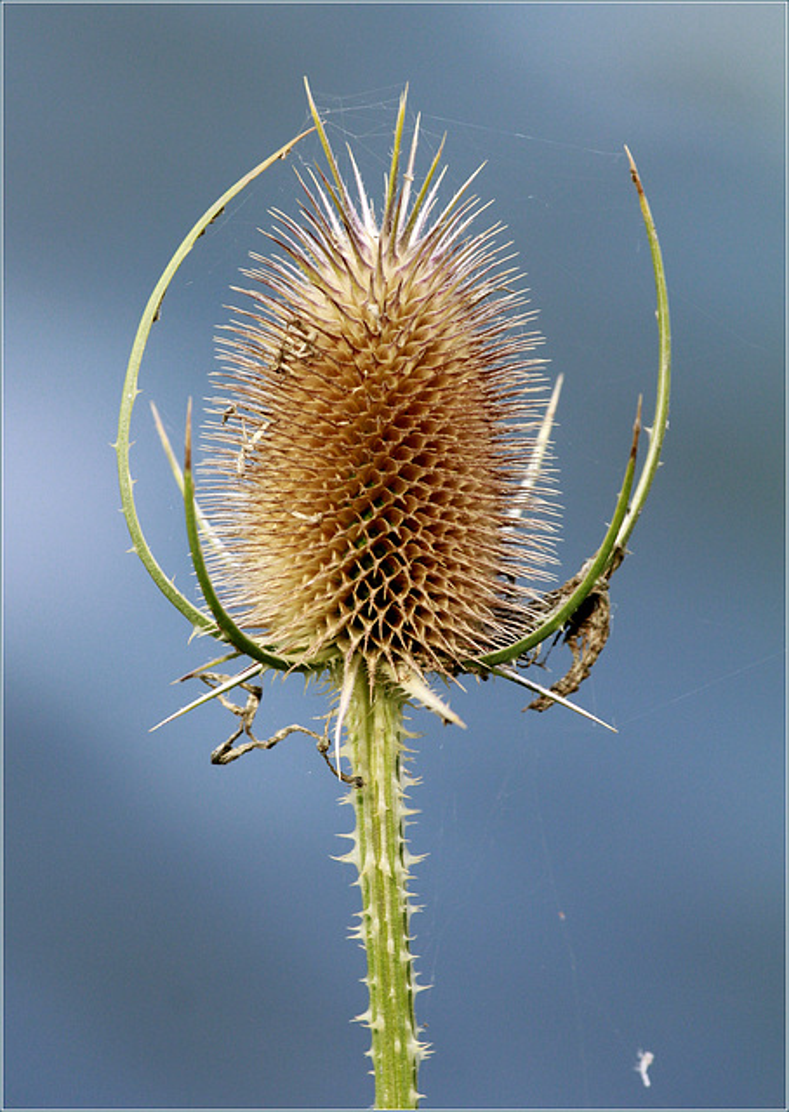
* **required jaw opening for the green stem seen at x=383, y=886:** 0.6 cm
